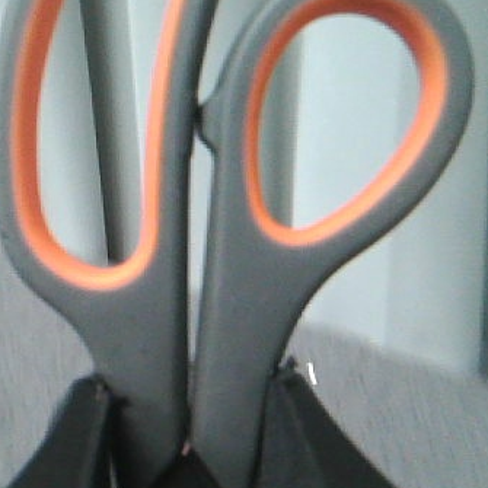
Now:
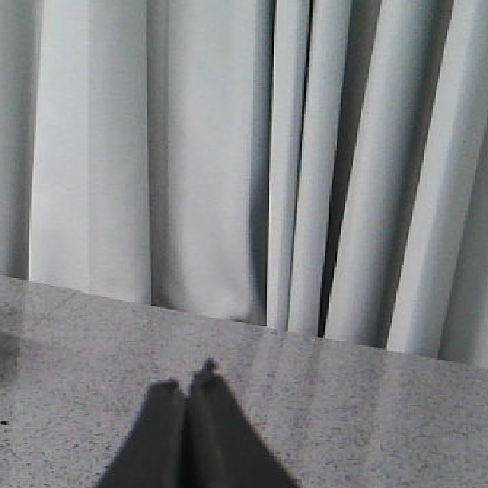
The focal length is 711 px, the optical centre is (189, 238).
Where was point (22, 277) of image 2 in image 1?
hidden
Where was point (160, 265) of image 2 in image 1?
out of view
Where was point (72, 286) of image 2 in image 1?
[354, 330]
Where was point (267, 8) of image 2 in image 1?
out of view
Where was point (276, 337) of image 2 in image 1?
out of view
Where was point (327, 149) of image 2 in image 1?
out of view
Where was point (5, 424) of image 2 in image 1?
out of view
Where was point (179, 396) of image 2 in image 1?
on the gripper
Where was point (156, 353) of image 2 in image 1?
out of view
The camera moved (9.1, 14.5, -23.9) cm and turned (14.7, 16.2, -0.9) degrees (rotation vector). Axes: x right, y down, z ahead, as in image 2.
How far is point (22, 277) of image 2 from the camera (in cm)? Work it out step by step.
Same point in image 1: hidden, so can't triangulate
Depth by eye ≈ 75.6 cm
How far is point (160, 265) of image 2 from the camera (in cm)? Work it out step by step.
Same point in image 1: out of view, so can't triangulate
Depth by eye ≈ 73.1 cm
